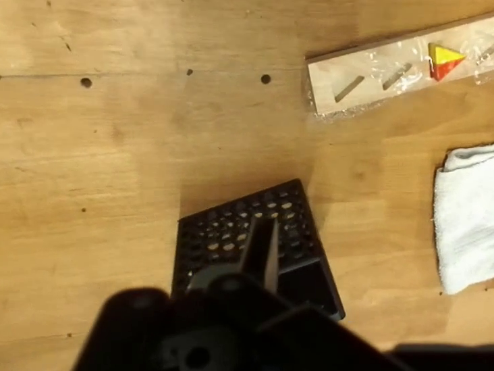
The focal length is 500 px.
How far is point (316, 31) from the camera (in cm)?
45.9
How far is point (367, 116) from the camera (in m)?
0.51
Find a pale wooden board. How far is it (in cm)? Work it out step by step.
Pixel: (353, 73)
Opposite edges: (412, 33), (426, 87)
Size in the image = √((426 − 412)² + (87 − 33)²) = 56 px
Physical size ≈ 5.6 cm
Distance = focal length × physical size ÷ size in the image = 500 × 5.6 ÷ 56 = 50.0 cm
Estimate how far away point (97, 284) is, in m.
0.54
